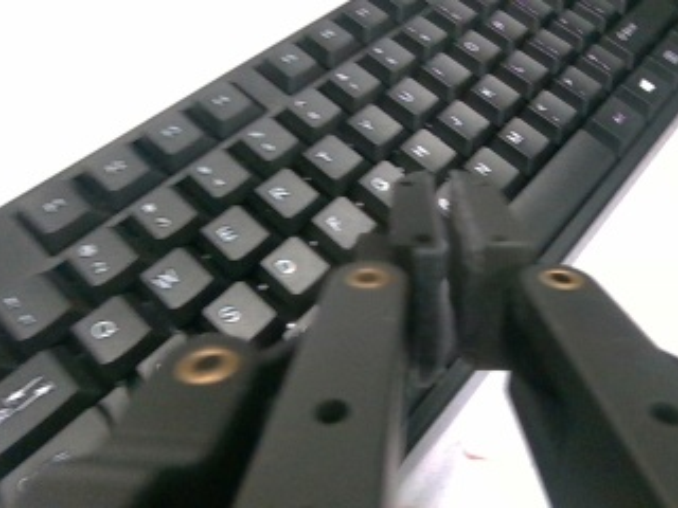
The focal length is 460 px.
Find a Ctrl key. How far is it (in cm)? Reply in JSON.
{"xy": [22, 411], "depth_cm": 10.1}
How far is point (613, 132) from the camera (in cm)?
16.2
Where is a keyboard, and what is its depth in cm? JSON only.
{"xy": [181, 238], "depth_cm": 12.7}
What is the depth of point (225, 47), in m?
0.19
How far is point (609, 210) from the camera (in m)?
0.17
